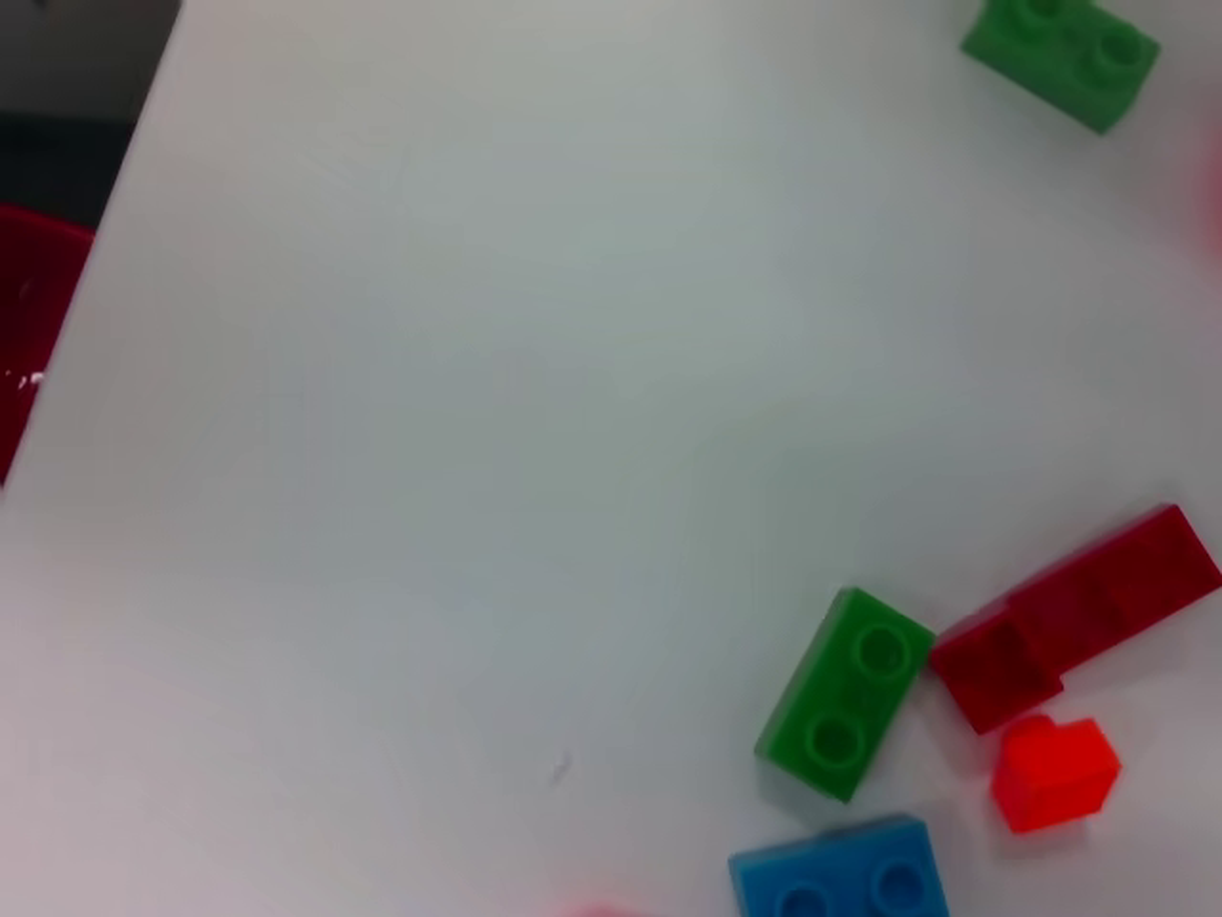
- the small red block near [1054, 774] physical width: 20 mm
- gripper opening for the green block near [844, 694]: 17 mm
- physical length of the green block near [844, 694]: 31 mm
